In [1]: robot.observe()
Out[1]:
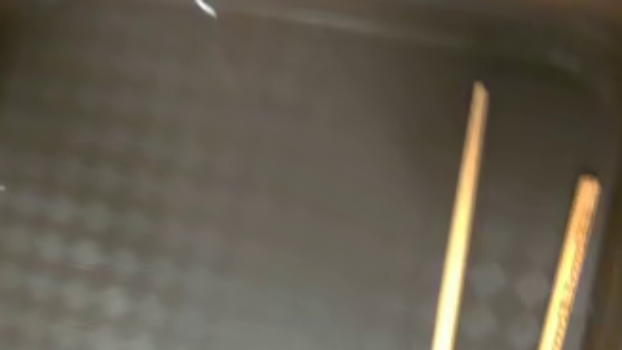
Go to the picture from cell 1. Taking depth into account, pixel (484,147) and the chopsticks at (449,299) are 6.2 centimetres apart.
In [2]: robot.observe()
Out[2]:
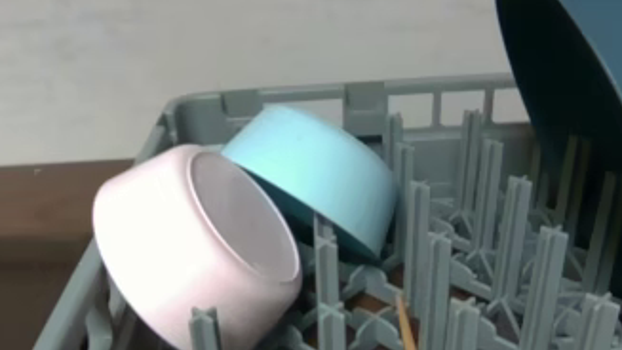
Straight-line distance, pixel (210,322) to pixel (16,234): 31.3 centimetres.
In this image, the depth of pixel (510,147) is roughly 49.0 centimetres.
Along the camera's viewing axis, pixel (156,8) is 56.3 centimetres out.
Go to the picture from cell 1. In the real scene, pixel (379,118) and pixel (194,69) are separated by 8.3 centimetres, point to point.
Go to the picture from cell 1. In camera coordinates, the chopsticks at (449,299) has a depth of 24.4 centimetres.
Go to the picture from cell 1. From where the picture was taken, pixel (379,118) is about 26.1 centimetres away.
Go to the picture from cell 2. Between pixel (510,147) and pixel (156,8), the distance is 32.7 centimetres.
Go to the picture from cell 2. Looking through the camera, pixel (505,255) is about 36.4 centimetres away.
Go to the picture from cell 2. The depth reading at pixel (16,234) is 49.0 centimetres.
